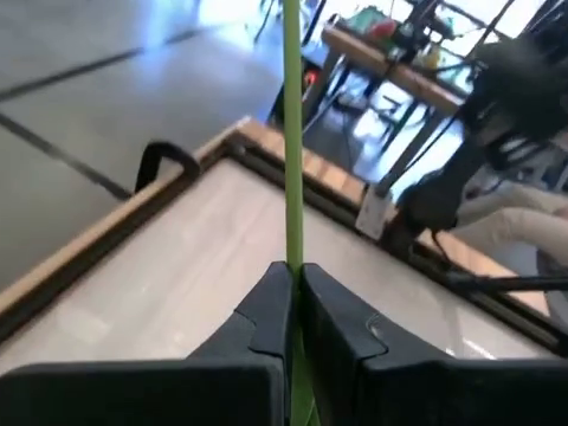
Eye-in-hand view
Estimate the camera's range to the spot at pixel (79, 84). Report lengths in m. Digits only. 2.16
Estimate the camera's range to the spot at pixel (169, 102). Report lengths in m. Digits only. 2.43
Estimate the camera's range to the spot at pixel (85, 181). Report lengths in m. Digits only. 1.67
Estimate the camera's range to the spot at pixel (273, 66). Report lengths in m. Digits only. 3.58
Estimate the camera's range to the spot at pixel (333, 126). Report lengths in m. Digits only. 2.92
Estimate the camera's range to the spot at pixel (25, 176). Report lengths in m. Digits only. 1.55
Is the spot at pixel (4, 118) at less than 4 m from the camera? Yes.
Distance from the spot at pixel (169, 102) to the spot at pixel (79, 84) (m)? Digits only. 0.53
